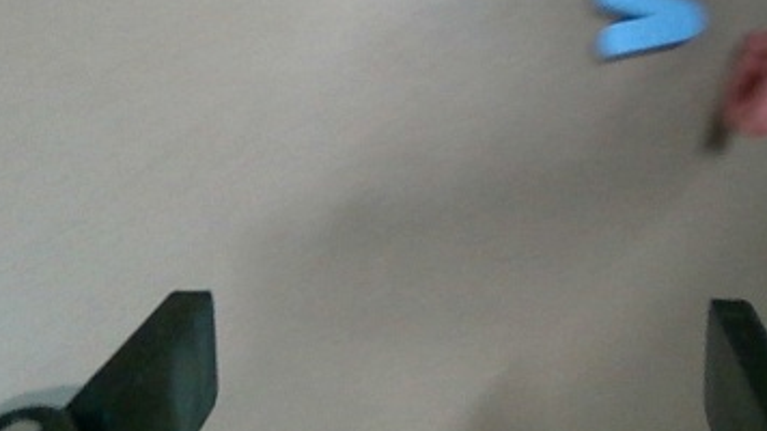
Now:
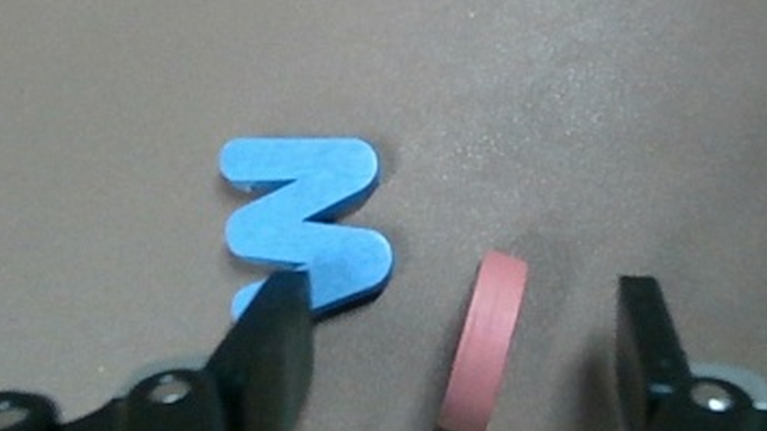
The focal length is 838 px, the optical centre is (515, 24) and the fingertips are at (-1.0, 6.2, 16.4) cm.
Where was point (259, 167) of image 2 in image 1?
out of view
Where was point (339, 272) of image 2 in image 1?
[671, 25]
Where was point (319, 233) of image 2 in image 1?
out of view
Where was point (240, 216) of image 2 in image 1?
out of view
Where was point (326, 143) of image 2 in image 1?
out of view
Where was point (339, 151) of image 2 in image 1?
out of view
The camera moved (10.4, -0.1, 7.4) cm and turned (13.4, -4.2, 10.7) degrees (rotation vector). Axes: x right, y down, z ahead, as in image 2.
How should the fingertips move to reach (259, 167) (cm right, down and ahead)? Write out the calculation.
Same point in image 1: out of view, so can't triangulate
Estimated depth ≈ 16.8 cm
Right of the camera = (x - centre x) · depth / focal length = (259 - 515) · 16.8 / 838 = -5.1 cm
Down from the camera = (y - centre y) · depth / focal length = (167 - 24) · 16.8 / 838 = 2.9 cm
From the fingertips = (right, down, depth) - fingertips = (-5.1, 2.9, 16.8) - (-1.0, 6.2, 16.4) = (-4.1, -3.3, 0.4) cm
Would the fingertips close on that exact spot? no
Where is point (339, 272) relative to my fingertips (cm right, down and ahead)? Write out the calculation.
Same point in image 1: (671, 25)
Lens distortion: small
Without the rotation = (671, 25) rotated by (-13.4, 4.2, -10.7) degrees = (756, 189)
Parallax in x = 756 - 339 = 417 px
Pixels from centre = 756 - 515 = 241 px
Depth = (focal length · move right - pixels from centre · move ahead) / parallax = (838 · 10.4 - 241 · 7.4) / 417 = (8715.2 - 1783.4) / 417 = 6931.8 / 417 = 16.6 cm
Right of the camera = (x - centre x) · depth / focal length = (339 - 515) · 16.6 / 838 = -3.5 cm
Down from the camera = (y - centre y) · depth / focal length = (272 - 24) · 16.6 / 838 = 4.9 cm
From the fingertips = (right, down, depth) - fingertips = (-3.5, 4.9, 16.6) - (-1.0, 6.2, 16.4) = (-2.5, -1.3, 0.2) cm
Would the fingertips close on that exact spot? maybe
